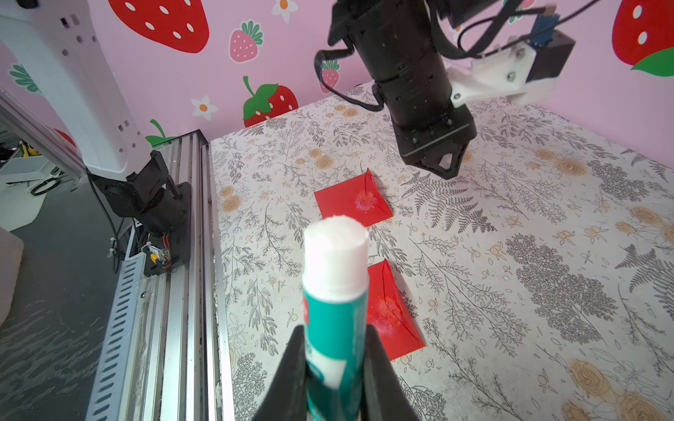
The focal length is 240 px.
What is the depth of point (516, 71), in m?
0.210
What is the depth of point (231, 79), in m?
0.625
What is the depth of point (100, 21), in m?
0.473
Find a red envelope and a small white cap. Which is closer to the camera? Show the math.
Red envelope: at (354, 199), depth ≈ 43.1 cm
Small white cap: at (335, 279), depth ≈ 6.1 cm
Comparison: 6.1 < 43.1
Answer: small white cap
